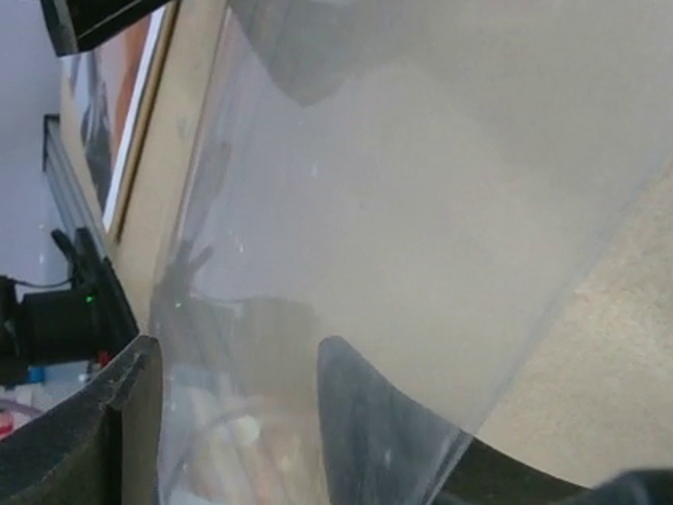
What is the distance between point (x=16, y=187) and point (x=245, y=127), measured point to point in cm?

Approximately 56.4 cm.

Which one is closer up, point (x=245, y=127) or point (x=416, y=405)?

Point (x=416, y=405) is nearer the lens.

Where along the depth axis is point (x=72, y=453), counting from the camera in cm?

Depth: 7.8 cm.

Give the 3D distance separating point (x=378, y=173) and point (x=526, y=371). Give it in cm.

It's about 8.4 cm.

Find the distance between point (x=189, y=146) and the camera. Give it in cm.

Roughly 38.6 cm from the viewpoint.

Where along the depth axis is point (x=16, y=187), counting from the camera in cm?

I'd estimate 77.8 cm.

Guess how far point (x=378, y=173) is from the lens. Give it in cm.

Close to 23.9 cm.

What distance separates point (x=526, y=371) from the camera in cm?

I'd estimate 19.0 cm.

